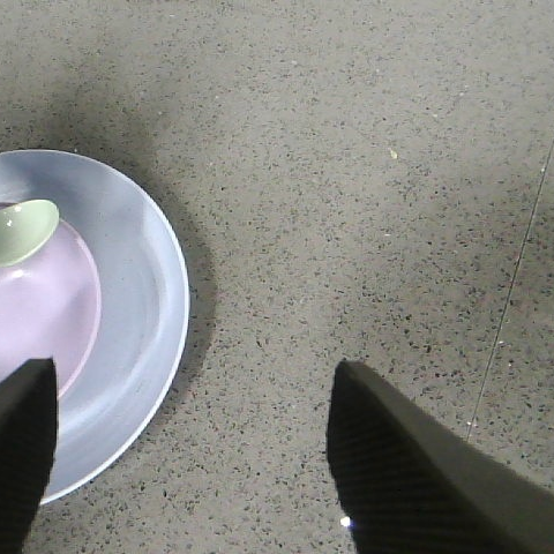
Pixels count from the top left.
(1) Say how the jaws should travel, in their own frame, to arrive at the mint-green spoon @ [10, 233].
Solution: left: 9.7 cm, down: 2.5 cm, forward: 18.9 cm
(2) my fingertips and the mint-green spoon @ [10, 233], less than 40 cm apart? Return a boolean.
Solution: true
